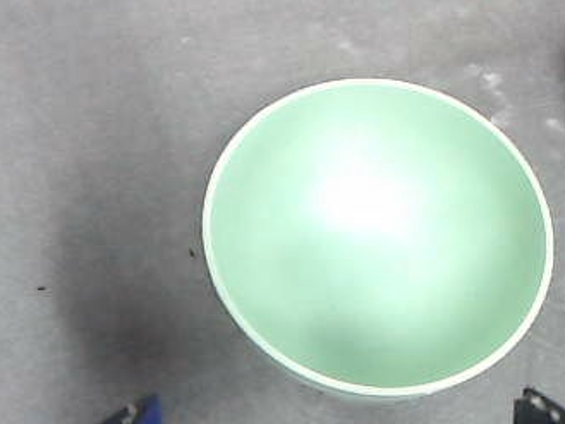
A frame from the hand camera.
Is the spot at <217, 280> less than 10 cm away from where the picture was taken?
Nope
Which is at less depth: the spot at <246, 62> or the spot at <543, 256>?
The spot at <543, 256>
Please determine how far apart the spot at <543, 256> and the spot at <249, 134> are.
About 13.9 cm
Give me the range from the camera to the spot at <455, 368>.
About 31.0 cm
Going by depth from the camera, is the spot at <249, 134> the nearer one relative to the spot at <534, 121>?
Yep
